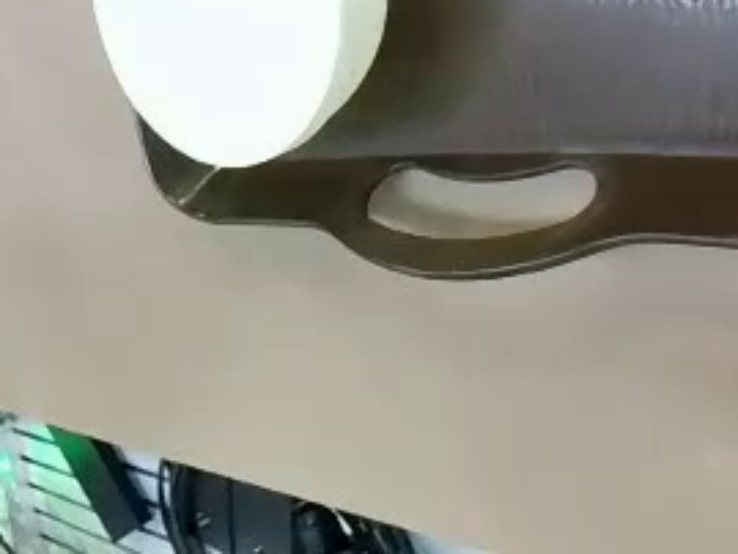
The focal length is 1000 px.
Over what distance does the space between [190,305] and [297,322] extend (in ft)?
0.223

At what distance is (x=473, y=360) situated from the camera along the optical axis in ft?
1.156

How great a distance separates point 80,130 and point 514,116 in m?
0.239

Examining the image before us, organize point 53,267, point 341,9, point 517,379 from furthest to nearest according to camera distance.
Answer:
point 53,267, point 517,379, point 341,9

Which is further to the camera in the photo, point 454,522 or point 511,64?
point 454,522

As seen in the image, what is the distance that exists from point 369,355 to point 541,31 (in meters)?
0.148

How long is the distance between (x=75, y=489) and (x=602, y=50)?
28.65 inches

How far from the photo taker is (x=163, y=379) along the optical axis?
1.573 feet

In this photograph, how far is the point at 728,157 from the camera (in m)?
0.268

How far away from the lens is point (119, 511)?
803 millimetres

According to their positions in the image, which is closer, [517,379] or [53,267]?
[517,379]

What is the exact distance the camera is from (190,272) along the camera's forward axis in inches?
17.38

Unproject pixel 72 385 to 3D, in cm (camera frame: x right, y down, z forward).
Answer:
(-16.6, 5.9, 54.1)

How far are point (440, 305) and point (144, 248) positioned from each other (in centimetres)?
16.7

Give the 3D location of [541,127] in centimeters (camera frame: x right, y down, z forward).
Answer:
(5.4, -4.7, 30.5)

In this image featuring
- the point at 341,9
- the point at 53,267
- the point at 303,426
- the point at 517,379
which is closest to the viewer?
the point at 341,9

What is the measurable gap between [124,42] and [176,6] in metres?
0.032

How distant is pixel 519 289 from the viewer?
331mm

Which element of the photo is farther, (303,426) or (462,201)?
(303,426)

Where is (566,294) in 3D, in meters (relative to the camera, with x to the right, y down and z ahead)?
(0.064, 0.005, 0.320)

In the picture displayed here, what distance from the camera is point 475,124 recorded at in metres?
0.320

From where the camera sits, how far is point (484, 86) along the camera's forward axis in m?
0.314

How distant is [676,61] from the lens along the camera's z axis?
271 millimetres
